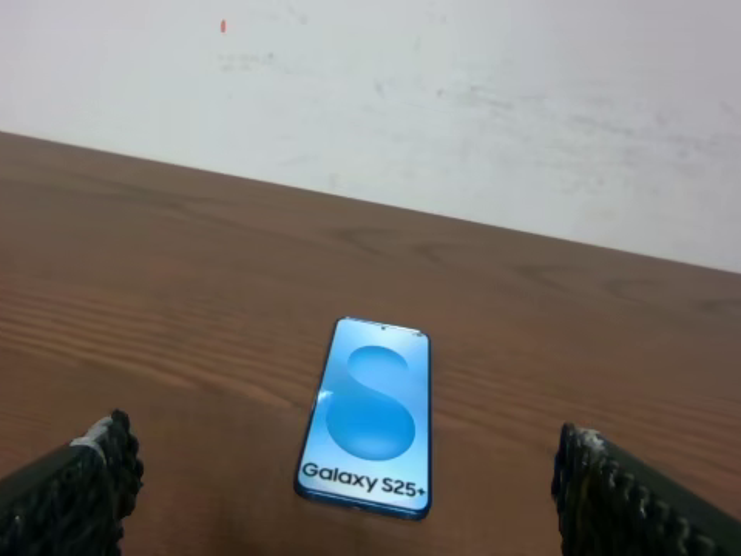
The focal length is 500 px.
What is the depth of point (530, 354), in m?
0.408
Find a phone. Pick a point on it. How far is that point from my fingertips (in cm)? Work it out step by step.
Where the fingertips would meet: pixel (346, 456), depth ≈ 9.5 cm
Phone: pixel (363, 470), depth ≈ 27.8 cm
Forward = object depth - fingertip depth = 27.8 - 9.5 = 18.3 cm
Right of the fingertips ≈ 0.8 cm
Down from the fingertips ≈ 7.3 cm
Distance = √(forward² + right² + down²) = √(18.3² + 0.8² + 7.3²) = 19.7 cm
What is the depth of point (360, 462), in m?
0.283
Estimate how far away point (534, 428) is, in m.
0.338
